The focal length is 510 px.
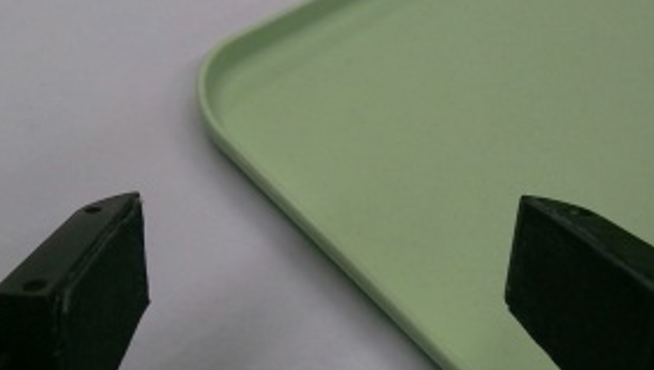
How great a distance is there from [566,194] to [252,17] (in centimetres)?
15.0

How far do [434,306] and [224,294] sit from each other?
0.07m

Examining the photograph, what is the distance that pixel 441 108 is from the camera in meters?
0.22

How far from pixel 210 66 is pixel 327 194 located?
2.49 inches

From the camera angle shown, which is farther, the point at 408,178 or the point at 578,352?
the point at 408,178

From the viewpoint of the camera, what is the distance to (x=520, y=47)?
0.26 m

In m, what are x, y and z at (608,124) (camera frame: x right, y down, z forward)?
(0.125, -0.027, 0.241)

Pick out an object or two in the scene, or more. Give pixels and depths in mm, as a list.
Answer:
- green tray [485,112]: 224 mm

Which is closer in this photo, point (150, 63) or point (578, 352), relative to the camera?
point (578, 352)

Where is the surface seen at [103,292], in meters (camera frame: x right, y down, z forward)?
(-0.035, 0.017, 0.074)

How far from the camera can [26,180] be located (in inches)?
6.07

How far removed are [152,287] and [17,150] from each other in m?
0.07

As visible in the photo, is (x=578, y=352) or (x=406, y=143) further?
(x=406, y=143)

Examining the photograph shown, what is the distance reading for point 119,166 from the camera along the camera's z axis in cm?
16.6

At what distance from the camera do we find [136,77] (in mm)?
189

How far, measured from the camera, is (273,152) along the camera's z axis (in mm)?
183

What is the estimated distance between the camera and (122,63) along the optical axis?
0.626ft

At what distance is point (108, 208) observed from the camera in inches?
3.40
